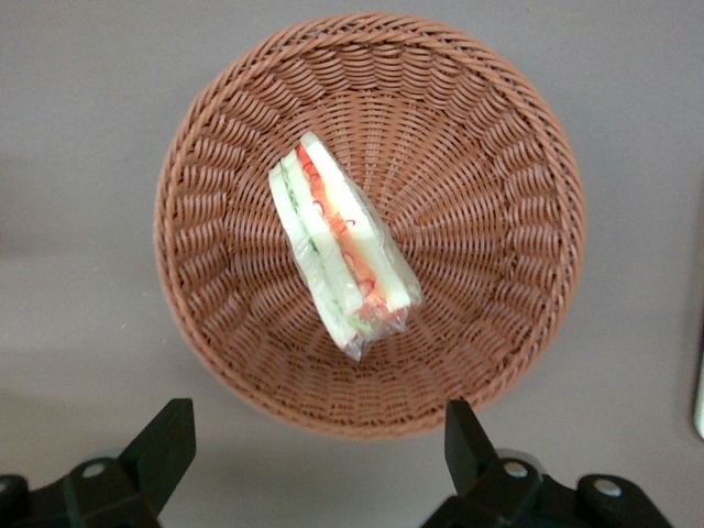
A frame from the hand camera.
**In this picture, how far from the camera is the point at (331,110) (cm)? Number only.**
30.8

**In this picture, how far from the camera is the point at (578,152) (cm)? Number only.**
32.6

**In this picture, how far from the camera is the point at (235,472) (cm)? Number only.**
39.3

